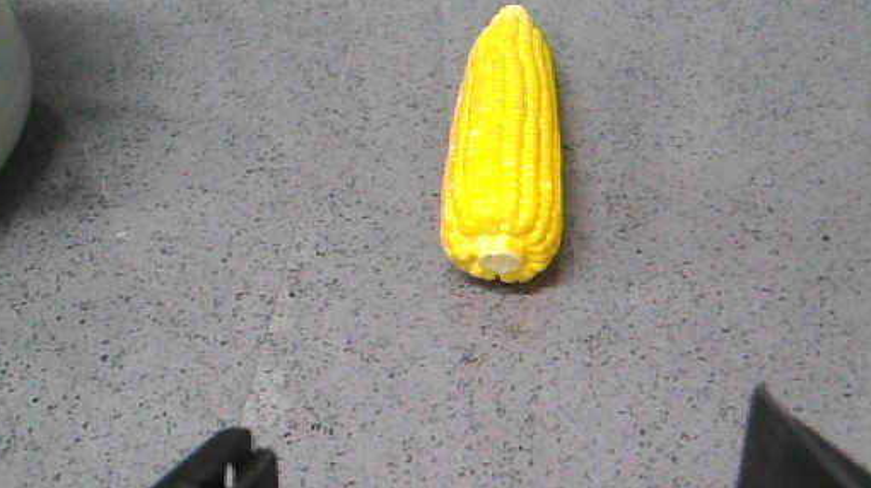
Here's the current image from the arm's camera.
Would you mind estimating how wide the yellow corn at pixel (501, 227) is (cm)?
Answer: around 4.8 cm
What's the distance from my viewpoint to the yellow corn at pixel (501, 227) (cm)?
Answer: around 33.3 cm
